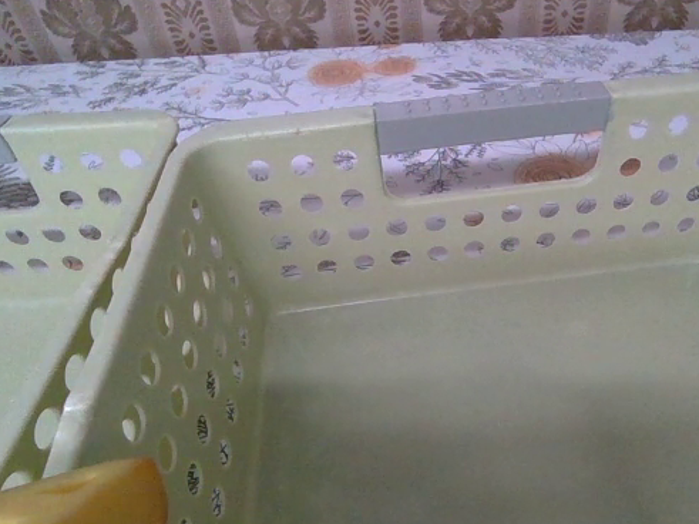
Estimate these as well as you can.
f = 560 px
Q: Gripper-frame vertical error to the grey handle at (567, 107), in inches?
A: 1.7 up
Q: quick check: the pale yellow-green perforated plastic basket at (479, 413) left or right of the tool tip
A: right
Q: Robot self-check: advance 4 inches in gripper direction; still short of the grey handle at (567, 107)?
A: Yes.
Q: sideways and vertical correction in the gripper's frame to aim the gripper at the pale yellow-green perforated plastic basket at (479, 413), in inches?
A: 0.6 right; 2.2 down
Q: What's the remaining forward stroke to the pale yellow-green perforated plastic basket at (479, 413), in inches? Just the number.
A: 3.4
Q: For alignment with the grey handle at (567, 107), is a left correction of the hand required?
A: No.
